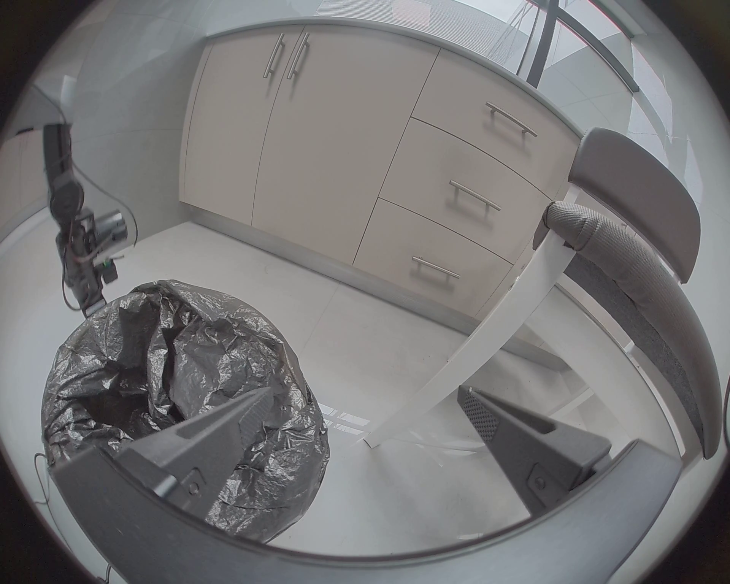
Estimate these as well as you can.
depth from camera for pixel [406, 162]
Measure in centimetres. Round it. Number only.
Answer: 43
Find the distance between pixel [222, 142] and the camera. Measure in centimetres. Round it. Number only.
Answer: 45
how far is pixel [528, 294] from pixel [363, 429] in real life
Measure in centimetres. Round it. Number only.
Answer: 37
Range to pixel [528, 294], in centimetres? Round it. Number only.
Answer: 13
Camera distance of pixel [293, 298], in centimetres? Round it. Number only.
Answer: 57
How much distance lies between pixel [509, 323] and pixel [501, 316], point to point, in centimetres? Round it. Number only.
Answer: 1
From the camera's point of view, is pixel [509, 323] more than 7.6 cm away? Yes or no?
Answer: Yes
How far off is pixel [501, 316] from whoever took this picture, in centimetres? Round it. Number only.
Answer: 14
